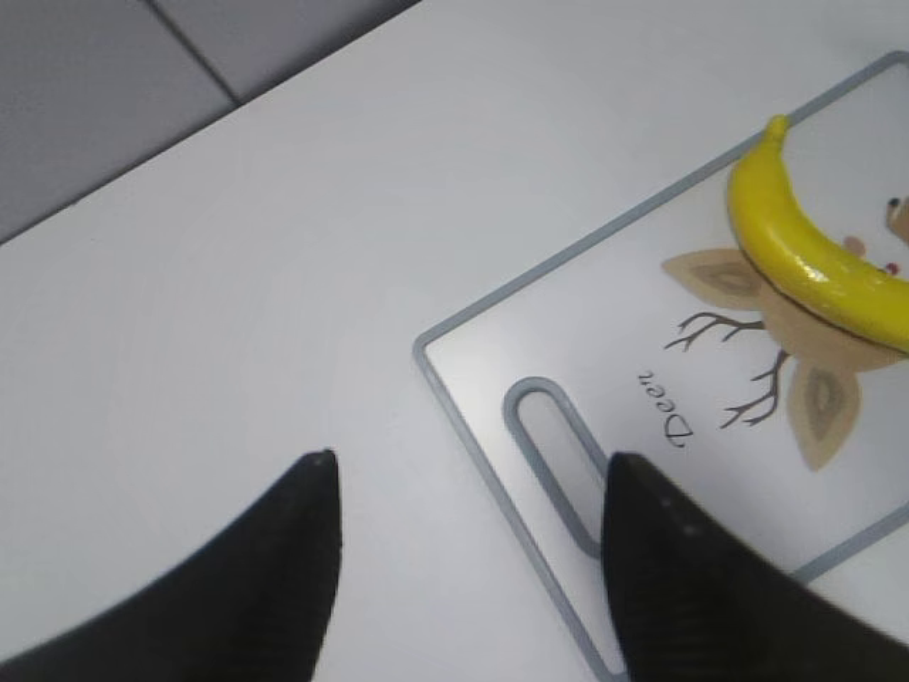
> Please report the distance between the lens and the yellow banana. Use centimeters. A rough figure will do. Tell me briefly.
Approximately 37 centimeters.
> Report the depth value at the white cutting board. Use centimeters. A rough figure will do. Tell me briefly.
I'd say 41 centimeters.
